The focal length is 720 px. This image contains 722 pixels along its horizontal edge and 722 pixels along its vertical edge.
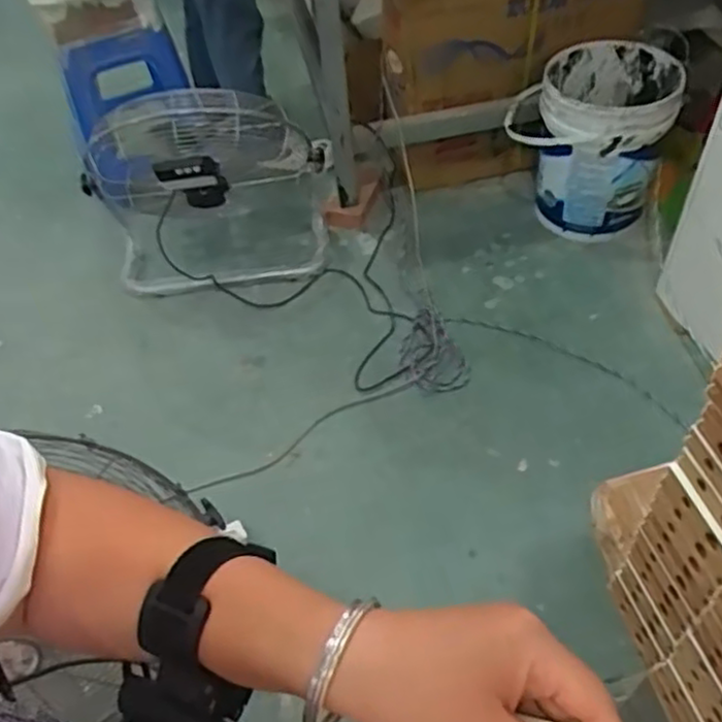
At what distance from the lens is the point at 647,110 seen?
1521 mm

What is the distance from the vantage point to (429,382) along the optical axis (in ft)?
5.16

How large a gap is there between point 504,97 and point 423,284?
50.4 centimetres

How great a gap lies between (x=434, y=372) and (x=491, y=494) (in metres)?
0.32

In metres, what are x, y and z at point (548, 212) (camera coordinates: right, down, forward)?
(0.472, -0.373, 1.812)

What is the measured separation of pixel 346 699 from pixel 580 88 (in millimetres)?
1722

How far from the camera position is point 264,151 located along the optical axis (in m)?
1.70

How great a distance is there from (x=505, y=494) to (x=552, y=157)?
799mm

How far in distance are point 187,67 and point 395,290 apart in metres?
0.97

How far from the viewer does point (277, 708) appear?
1205 mm

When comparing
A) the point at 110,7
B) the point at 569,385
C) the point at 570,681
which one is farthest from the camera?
the point at 110,7

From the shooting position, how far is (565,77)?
1.66 meters

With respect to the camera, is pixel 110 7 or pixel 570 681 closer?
pixel 570 681

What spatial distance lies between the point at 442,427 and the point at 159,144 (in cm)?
88.1

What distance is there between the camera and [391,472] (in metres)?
1.45

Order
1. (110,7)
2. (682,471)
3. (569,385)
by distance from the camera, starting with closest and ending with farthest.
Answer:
(682,471)
(569,385)
(110,7)

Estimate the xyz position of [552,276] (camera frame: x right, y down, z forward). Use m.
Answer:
(0.457, -0.201, 1.717)

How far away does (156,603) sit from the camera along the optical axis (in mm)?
325

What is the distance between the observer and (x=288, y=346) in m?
1.71

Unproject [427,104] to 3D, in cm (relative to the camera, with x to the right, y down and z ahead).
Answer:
(16.2, -62.4, 175.0)

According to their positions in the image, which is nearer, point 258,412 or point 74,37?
point 258,412

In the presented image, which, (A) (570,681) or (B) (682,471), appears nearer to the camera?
(A) (570,681)

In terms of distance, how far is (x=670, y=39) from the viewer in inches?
73.47
